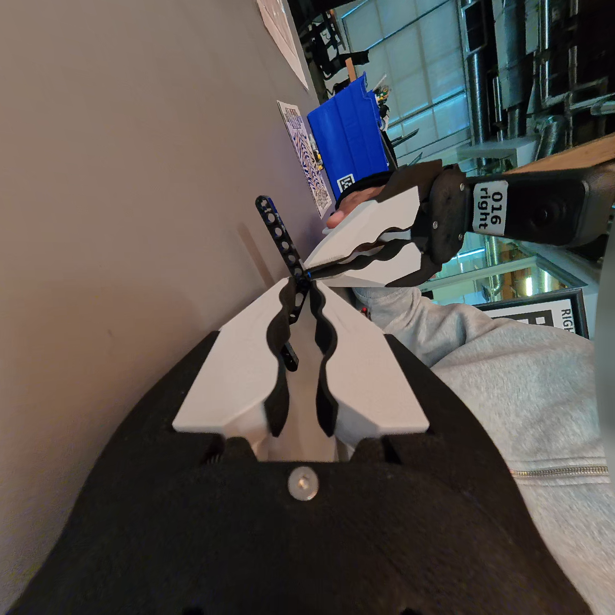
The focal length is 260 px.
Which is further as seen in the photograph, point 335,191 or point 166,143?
point 335,191

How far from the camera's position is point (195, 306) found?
0.394 ft

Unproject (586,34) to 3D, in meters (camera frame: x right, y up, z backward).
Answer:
(3.005, 2.943, -2.784)

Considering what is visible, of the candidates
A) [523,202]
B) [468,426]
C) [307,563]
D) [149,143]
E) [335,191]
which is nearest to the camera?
[307,563]

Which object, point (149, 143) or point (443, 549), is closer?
point (443, 549)

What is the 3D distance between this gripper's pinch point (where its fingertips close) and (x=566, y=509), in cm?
30.9

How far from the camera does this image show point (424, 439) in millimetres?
62

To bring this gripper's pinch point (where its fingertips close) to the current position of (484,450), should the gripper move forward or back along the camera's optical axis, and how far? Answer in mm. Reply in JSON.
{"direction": "back", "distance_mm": 93}

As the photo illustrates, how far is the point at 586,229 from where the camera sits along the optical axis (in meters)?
0.151

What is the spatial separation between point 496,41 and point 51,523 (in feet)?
21.713

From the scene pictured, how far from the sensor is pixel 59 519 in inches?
2.53

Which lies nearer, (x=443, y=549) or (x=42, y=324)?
(x=443, y=549)

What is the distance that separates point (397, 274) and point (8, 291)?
0.634ft

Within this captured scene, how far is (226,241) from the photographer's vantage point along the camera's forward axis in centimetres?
15.3

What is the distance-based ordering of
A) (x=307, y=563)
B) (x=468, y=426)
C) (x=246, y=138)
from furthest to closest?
(x=246, y=138)
(x=468, y=426)
(x=307, y=563)

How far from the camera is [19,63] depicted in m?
0.079

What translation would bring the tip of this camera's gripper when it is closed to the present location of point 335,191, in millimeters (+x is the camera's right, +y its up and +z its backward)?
(53, 205, -333)

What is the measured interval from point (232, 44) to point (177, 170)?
0.189m

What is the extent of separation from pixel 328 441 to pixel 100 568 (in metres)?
0.195

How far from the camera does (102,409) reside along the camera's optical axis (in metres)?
0.078

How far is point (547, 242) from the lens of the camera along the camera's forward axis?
0.558 ft

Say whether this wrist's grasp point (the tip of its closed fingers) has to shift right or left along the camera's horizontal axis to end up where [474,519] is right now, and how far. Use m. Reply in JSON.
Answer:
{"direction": "right", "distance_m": 0.029}

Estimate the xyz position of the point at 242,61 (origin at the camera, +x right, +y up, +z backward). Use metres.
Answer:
(-0.060, 0.229, -0.240)

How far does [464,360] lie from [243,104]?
0.407 metres

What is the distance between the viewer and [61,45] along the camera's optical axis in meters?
0.091

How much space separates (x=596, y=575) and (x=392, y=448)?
299mm

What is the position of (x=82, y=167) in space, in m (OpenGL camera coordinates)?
(-0.077, 0.048, -0.089)
